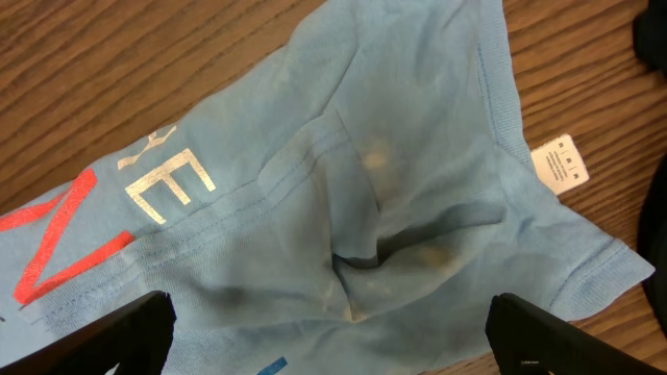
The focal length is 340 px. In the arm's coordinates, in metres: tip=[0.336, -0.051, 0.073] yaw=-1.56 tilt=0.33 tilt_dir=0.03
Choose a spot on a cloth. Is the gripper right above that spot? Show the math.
Cloth: pixel (331, 213)
Where the gripper would land: (331, 248)
Error right in the image ≈ 0.000 m
Error up in the image ≈ 0.016 m
Image right, in the arm's axes = (cos(yaw), sin(yaw)) = (cos(-1.56), sin(-1.56)) = (0.011, -1.000)
Image up, in the arm's axes = (-sin(yaw), cos(yaw)) = (1.000, 0.011)
Move = error right × image right + error up × image up = 0.000 × (0.011, -1.000) + 0.016 × (1.000, 0.011) = (0.016, 0.000) m
Target = tip + move = (0.336, -0.051) + (0.016, 0.000) = (0.352, -0.051) m
Length of the move = √(0.016² + 0.000²) = 0.016 m
Lined up (within 0.02 m)? 0.016 < 0.02, so yes
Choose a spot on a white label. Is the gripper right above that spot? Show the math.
White label: pixel (557, 157)
Where the gripper would land: (331, 248)
Error right in the image ≈ 0.113 m
Error up in the image ≈ 0.042 m
Image right, in the arm's axes = (cos(yaw), sin(yaw)) = (cos(-1.56), sin(-1.56)) = (0.011, -1.000)
Image up, in the arm's axes = (-sin(yaw), cos(yaw)) = (1.000, 0.011)
Move = error right × image right + error up × image up = 0.113 × (0.011, -1.000) + 0.042 × (1.000, 0.011) = (0.043, -0.113) m
Target = tip + move = (0.336, -0.051) + (0.043, -0.113) = (0.379, -0.164) m
Length of the move = √(0.043² + (-0.113)²) = 0.121 m
Lined up (within 0.02 m)? 0.121 ≥ 0.02, so no
